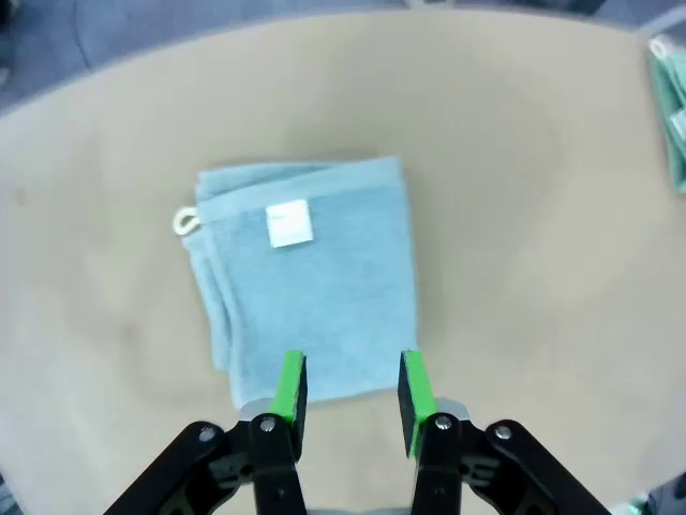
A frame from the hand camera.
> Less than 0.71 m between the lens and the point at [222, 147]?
yes
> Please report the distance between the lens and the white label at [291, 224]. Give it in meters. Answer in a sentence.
The depth is 0.294 m.
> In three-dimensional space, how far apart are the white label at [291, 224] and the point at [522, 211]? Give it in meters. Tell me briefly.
About 0.194 m, straight-line.
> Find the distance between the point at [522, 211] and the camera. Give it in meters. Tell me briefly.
0.306 m from the camera.
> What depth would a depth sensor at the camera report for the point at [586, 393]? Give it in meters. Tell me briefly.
0.335 m or so.
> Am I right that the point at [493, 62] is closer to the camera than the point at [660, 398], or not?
yes
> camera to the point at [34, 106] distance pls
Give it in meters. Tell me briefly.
Roughly 0.295 m from the viewpoint.
